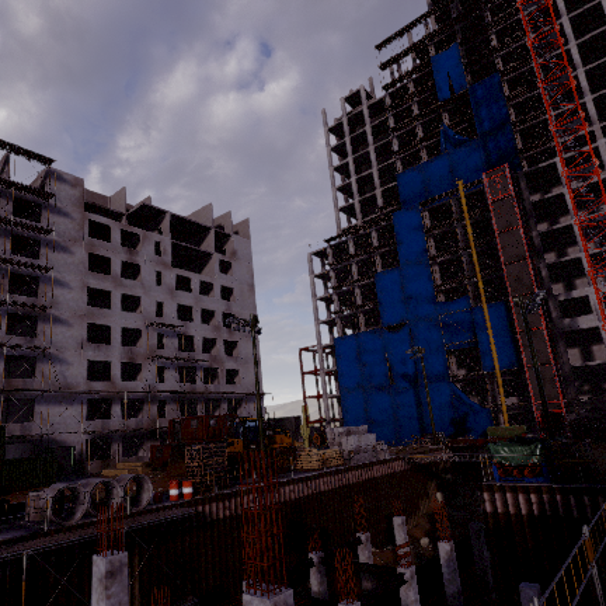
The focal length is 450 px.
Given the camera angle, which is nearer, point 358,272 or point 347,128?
point 358,272

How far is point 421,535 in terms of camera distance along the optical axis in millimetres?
40082

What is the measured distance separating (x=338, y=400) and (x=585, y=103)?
51.3m

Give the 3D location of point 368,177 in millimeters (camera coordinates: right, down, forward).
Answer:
(10587, -21183, 79363)

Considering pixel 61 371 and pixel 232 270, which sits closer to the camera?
pixel 61 371

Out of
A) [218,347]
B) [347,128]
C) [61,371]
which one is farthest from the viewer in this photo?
[347,128]

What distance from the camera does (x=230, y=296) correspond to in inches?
2605

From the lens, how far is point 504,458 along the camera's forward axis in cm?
2317

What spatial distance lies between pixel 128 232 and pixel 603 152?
181 ft

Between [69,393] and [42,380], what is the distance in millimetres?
2903

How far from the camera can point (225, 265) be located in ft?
223

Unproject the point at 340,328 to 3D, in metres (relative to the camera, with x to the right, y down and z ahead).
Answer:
(5.42, 4.20, 71.20)

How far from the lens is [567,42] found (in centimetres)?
6713

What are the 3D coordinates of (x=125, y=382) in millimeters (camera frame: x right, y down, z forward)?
(-19645, 8781, 47107)

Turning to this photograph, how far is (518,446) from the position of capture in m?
23.1

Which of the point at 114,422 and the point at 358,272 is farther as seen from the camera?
the point at 358,272

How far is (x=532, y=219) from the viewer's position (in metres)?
58.0

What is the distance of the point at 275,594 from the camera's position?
713cm

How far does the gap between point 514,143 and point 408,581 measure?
191ft

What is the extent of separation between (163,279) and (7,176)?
2003cm

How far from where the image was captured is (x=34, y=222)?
141 ft

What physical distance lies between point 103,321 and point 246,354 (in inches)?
892

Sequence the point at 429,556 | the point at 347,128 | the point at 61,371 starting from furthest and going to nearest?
the point at 347,128, the point at 61,371, the point at 429,556
